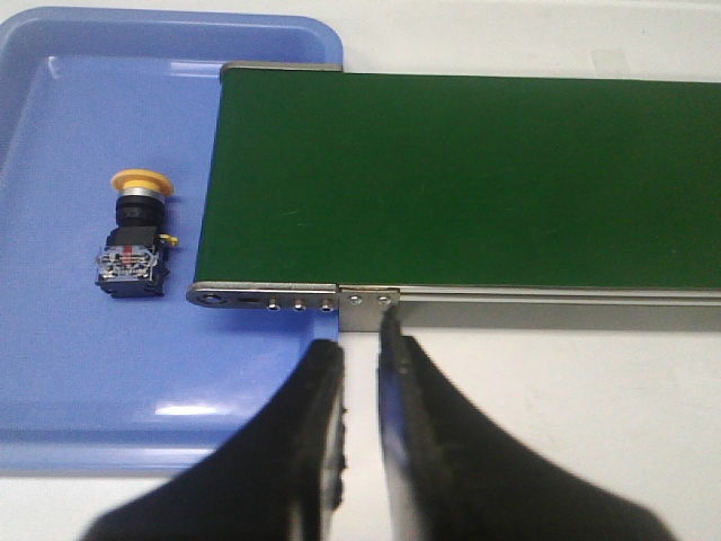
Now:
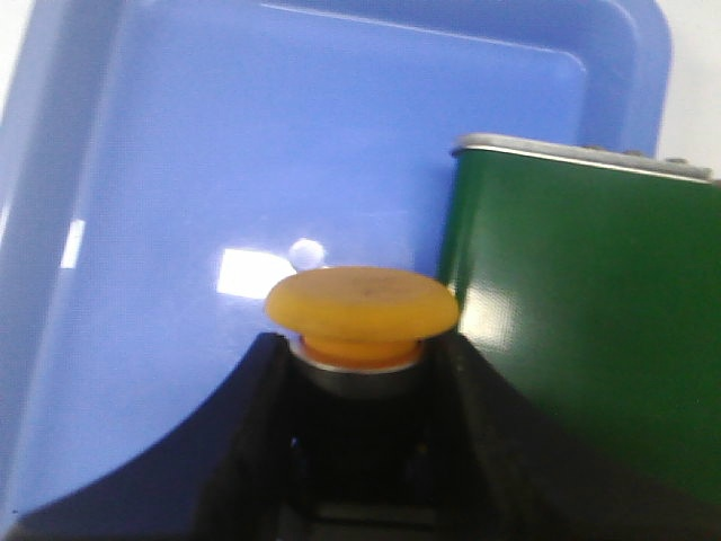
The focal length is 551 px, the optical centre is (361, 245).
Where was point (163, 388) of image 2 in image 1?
[57, 263]
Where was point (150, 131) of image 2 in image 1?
[55, 124]
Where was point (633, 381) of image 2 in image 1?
[320, 157]
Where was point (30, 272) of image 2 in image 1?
out of view
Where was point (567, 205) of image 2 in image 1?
[279, 86]
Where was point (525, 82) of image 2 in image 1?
hidden
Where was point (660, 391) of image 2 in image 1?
[335, 160]
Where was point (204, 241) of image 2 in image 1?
[88, 177]
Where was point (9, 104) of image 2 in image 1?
out of view
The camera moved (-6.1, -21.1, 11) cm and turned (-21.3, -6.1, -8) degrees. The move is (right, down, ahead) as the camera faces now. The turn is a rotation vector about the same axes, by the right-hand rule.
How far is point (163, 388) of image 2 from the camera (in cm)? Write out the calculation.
Match in image 1: (57, 263)
Lens distortion: small
Without the rotation = (57, 263) rotated by (21.3, 6.1, 8) degrees = (126, 15)
Disparity in y = 15 - 388 = -373 px
Pixels from centre = 15 - 245 = -230 px
Depth = (focal length * move down - pixels from centre * move ahead) / disparity = (551 * (-21.1) - (-230) * 11) / (-373) = (-11626.1 - (-2530)) / (-373) = -9096.1 / (-373) = 24.4 cm
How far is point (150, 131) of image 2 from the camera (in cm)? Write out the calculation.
Match in image 1: (55, 124)
Lens distortion: small
Without the rotation = (55, 124) rotated by (21.3, 6.1, 8) degrees = (118, -154)
Disparity in y = -154 - 131 = -285 px
Pixels from centre = -154 - 245 = -399 px
Depth = (focal length * move down - pixels from centre * move ahead) / disparity = (551 * (-21.1) - (-399) * 11) / (-285) = (-11626.1 - (-4389)) / (-285) = -7237.1 / (-285) = 25.4 cm
